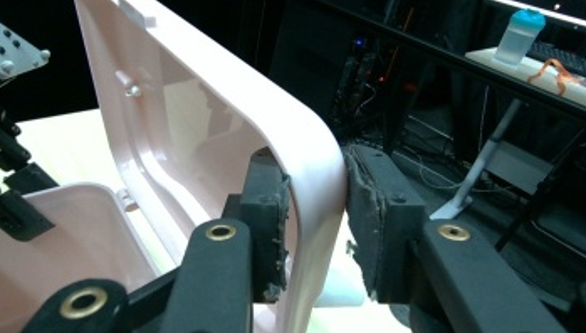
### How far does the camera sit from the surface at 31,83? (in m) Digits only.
1.2

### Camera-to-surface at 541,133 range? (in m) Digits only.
1.5

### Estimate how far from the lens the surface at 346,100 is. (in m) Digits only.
1.9

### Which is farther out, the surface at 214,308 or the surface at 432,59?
surface at 432,59

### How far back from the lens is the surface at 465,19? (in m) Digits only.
1.7

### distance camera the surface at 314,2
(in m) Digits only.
1.3

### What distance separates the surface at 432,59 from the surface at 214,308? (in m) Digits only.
1.1

